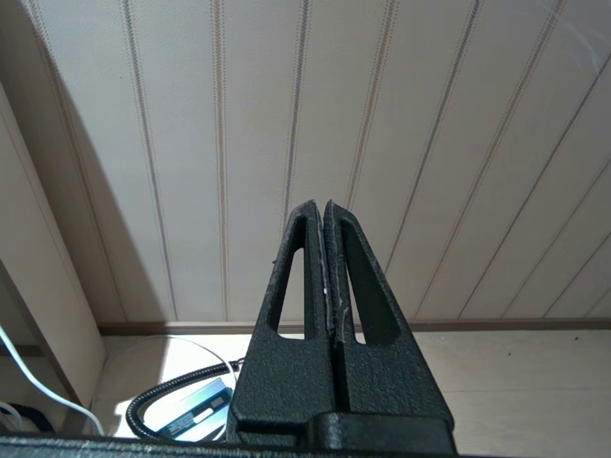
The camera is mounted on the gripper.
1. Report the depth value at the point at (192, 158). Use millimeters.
Roughly 786 mm.
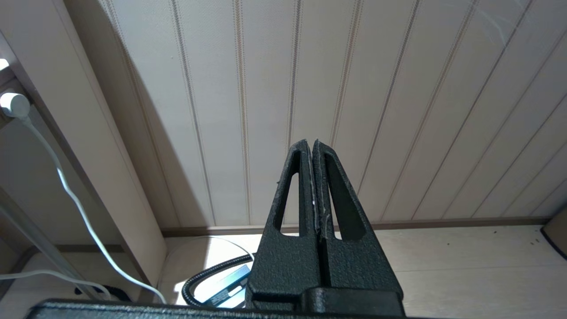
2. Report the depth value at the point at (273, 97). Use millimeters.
Roughly 772 mm.
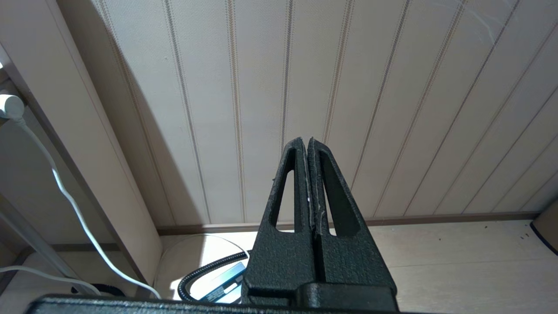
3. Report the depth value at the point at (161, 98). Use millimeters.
Roughly 758 mm.
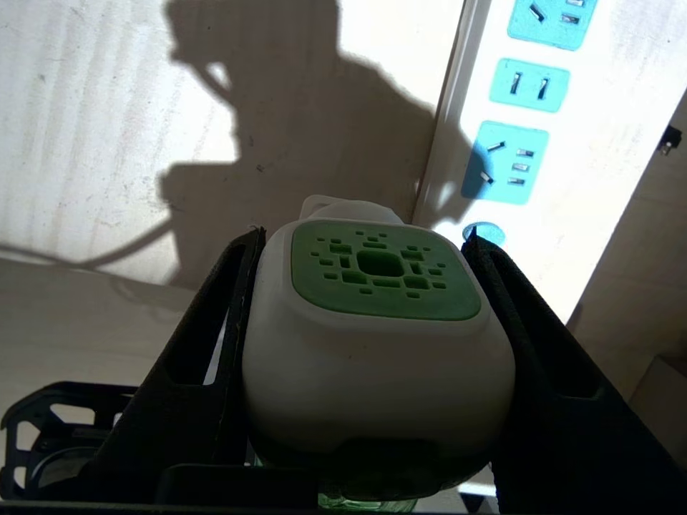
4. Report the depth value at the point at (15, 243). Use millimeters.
Roughly 235 mm.
